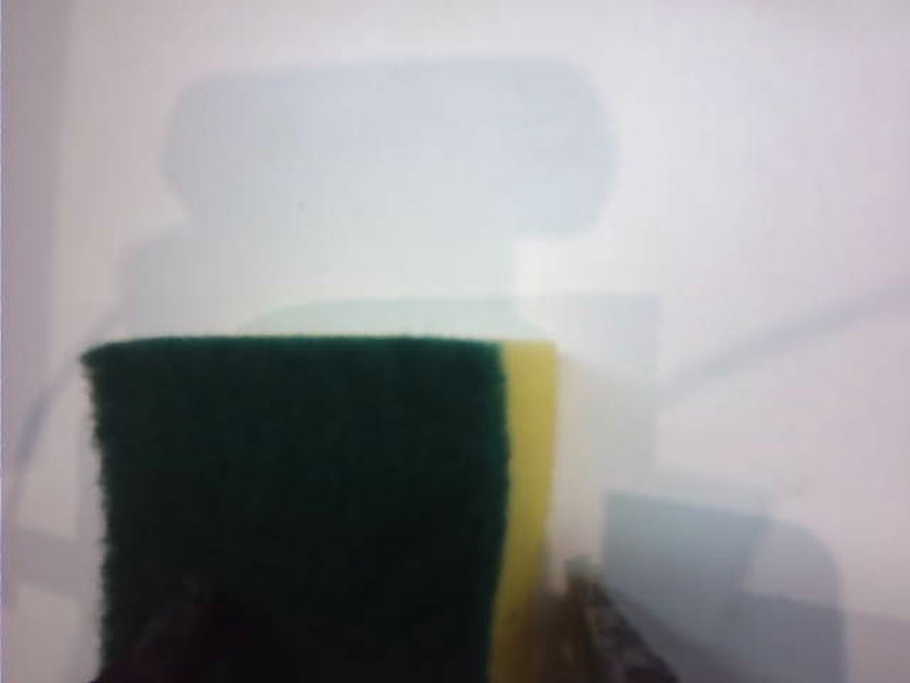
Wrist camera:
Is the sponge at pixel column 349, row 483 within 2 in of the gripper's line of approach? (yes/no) Yes
